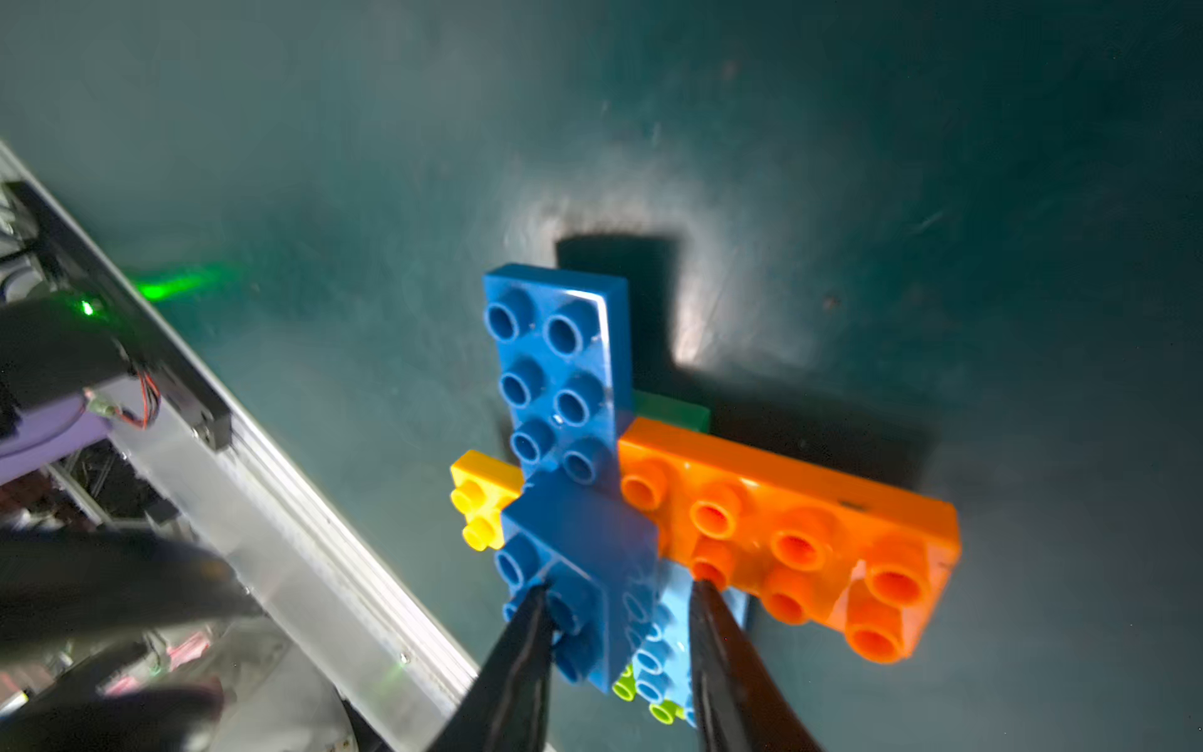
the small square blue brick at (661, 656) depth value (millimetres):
118
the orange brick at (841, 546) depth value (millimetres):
79
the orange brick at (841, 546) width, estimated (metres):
0.028
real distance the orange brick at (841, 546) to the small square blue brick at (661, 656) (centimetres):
6.5
